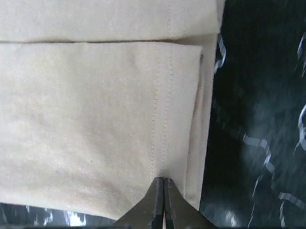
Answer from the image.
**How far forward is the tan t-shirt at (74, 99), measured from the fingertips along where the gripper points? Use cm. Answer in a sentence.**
It's 3.5 centimeters.

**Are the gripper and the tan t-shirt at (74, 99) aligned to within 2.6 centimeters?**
No.

